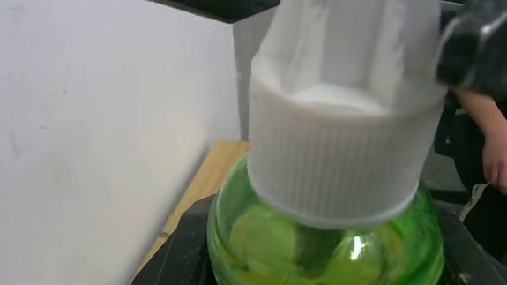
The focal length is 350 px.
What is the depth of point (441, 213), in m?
0.072
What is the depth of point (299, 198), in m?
0.053
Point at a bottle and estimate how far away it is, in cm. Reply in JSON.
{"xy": [345, 230], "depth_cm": 5.6}
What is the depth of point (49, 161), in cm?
24.8
